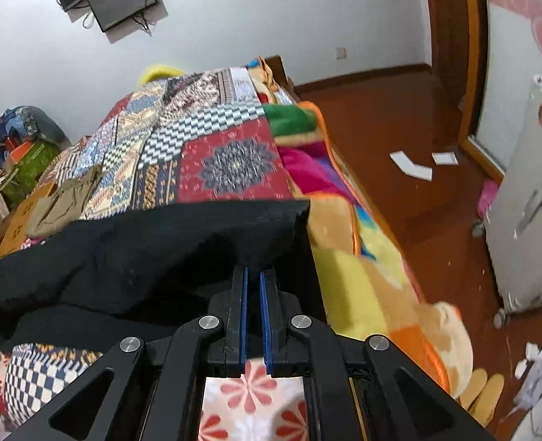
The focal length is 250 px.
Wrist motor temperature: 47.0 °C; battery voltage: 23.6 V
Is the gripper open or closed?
Nearly closed
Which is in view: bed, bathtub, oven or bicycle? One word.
Bed
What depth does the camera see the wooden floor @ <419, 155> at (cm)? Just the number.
103.7
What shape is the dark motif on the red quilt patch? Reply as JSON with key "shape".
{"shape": "round"}
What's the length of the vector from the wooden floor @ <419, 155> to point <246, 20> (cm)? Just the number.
126.8
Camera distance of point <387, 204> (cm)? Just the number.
92.4
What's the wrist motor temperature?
The wrist motor temperature is 47.0 °C.
